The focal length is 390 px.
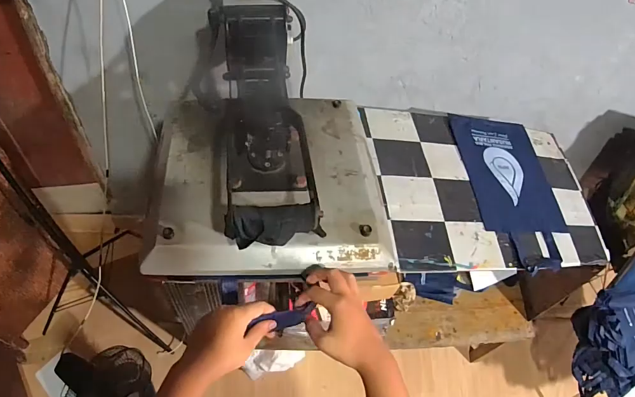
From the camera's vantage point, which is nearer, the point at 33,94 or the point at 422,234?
the point at 422,234

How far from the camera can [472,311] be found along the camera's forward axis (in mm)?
1272

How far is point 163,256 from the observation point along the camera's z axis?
0.518 m

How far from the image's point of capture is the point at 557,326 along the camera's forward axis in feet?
5.650

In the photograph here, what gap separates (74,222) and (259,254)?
5.063ft

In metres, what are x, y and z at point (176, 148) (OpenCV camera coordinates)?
(-0.243, -0.090, 0.646)

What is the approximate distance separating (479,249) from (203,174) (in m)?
0.636

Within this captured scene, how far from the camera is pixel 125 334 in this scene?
1372 millimetres

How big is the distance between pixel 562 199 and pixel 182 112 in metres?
1.060

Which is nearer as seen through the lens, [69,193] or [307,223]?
[307,223]

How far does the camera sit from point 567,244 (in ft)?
3.032

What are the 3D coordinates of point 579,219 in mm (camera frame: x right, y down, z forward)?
(804, 41, 984)

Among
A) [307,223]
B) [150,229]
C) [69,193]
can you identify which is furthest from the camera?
[69,193]

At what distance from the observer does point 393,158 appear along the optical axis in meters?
0.987

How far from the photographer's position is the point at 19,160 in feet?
4.433

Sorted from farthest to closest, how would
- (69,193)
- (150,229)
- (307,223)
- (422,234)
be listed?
(69,193)
(422,234)
(150,229)
(307,223)

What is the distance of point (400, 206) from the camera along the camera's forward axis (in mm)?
887

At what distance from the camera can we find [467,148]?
3.516ft

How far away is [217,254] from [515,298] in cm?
123.6

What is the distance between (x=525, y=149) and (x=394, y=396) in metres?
1.005

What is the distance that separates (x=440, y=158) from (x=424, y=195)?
0.544ft

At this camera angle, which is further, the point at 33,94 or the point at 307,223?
the point at 33,94

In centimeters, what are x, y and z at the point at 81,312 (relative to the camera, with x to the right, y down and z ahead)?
(-98.6, 47.5, 137.4)
